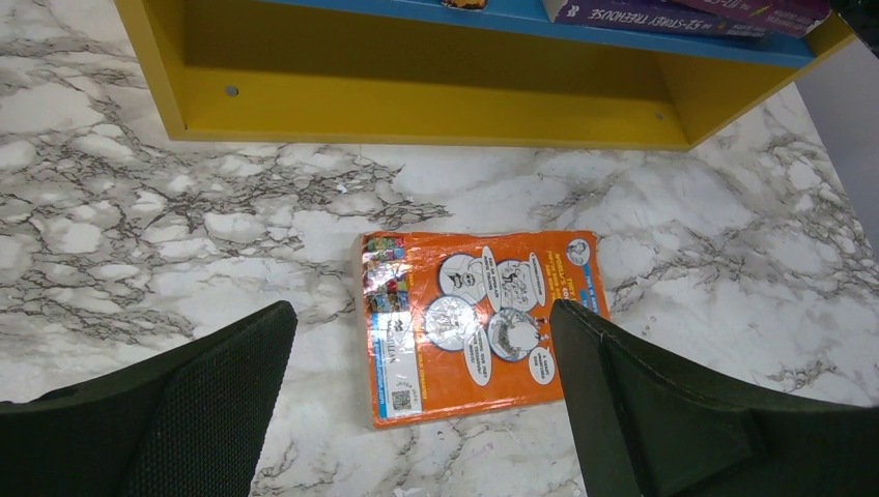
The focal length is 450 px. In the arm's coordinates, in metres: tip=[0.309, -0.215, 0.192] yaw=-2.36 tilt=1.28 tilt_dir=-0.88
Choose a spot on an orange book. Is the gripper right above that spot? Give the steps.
Orange book: pixel (459, 292)
Going straight down, the gripper lands at: (347, 376)
Error right in the picture ≈ 0.072 m
Error up in the picture ≈ 0.058 m
Picture right, in the arm's axes = (cos(yaw), sin(yaw)) = (cos(-2.36), sin(-2.36)) = (-0.710, -0.704)
Picture up, in the arm's axes = (-sin(yaw), cos(yaw)) = (0.704, -0.710)
Move = error right × picture right + error up × picture up = 0.072 × (-0.710, -0.704) + 0.058 × (0.704, -0.710) = (-0.010, -0.092) m
Target = tip + move = (0.309, -0.215) + (-0.010, -0.092) = (0.299, -0.307) m
Distance to move = √((-0.010)² + (-0.092)²) = 0.093 m
Lined up (within 0.02 m)? 0.093 ≥ 0.02, so no
